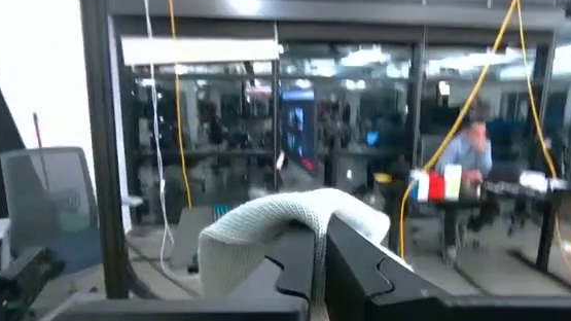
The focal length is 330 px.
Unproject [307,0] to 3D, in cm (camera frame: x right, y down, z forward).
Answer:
(21.7, -160.6, 337.1)

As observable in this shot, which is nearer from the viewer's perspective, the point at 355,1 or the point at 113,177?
the point at 113,177

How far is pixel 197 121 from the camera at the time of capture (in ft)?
12.119

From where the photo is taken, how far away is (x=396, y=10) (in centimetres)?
340.3

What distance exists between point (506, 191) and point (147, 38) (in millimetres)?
3467

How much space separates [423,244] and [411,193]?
124.5 cm

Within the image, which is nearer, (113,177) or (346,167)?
(113,177)

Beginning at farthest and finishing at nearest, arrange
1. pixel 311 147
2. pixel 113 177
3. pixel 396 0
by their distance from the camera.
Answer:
pixel 396 0 > pixel 311 147 > pixel 113 177

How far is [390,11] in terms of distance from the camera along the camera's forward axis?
3.404 metres

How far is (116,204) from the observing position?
2.147 ft

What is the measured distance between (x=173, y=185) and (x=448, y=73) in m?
3.283

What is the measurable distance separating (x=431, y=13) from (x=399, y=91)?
0.820m

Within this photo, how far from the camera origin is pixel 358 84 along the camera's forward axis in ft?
12.233

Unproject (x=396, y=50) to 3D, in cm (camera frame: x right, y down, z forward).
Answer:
(121.9, -120.0, 366.3)

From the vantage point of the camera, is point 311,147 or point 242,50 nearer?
point 311,147

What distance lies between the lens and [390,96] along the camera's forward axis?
373.7 cm

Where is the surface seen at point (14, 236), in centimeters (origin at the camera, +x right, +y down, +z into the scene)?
(-151.7, 42.4, 184.8)

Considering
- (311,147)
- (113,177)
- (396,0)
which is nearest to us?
(113,177)

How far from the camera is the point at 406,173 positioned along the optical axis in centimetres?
266.1

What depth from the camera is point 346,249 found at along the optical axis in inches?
3.02

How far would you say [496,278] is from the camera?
8.698 feet

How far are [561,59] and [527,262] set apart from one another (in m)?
2.158

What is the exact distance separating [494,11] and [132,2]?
3.612m
